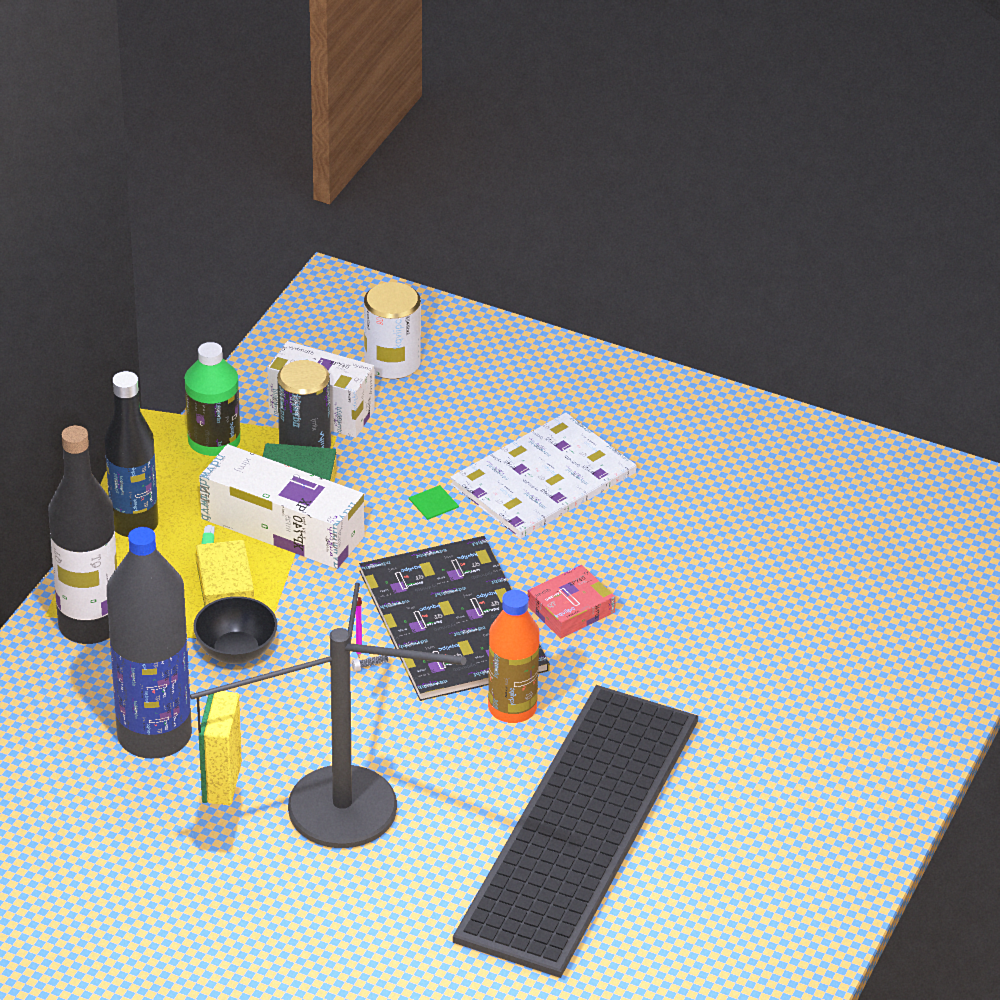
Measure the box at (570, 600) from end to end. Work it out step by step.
Physical size ~ 8.8 cm
Opposite edges: (539, 616), (603, 585)
Size in pixels = sqrt((603 - 539)**2 + (616 - 585)**2) = 71 px
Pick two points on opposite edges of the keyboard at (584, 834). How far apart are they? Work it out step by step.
Physical size ~ 13.1 cm
Opposite edges: (528, 804), (625, 856)
Size in pixels = sqrt((625 - 528)**2 + (856 - 804)**2) = 110 px
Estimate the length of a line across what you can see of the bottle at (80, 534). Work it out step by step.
Physical size ~ 7.5 cm
Opposite edges: (50, 537), (114, 532)
Size in pixels = sqrt((114 - 50)**2 + (537 - 532)**2) = 64 px
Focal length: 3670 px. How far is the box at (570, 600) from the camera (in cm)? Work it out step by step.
Distance from the camera = focal length * physical size / size in pixels = 3670 * 8.8 / 71 = 454.9 cm
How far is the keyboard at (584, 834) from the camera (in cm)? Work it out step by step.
Distance from the camera = focal length * physical size / size in pixels = 3670 * 13.1 / 110 = 437.1 cm
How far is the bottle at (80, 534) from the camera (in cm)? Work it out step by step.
Distance from the camera = focal length * physical size / size in pixels = 3670 * 7.5 / 64 = 430.1 cm
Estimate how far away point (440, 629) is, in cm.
443.3
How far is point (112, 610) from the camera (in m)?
4.148
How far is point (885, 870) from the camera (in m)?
4.170
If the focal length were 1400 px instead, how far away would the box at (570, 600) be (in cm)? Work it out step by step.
Distance from the camera = focal length * physical size / size in pixels = 1400 * 8.8 / 71 = 173.5 cm
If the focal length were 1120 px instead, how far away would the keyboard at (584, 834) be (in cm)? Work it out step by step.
Distance from the camera = focal length * physical size / size in pixels = 1120 * 13.1 / 110 = 133.4 cm
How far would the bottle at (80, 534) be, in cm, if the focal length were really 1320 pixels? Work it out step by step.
Distance from the camera = focal length * physical size / size in pixels = 1320 * 7.5 / 64 = 154.7 cm
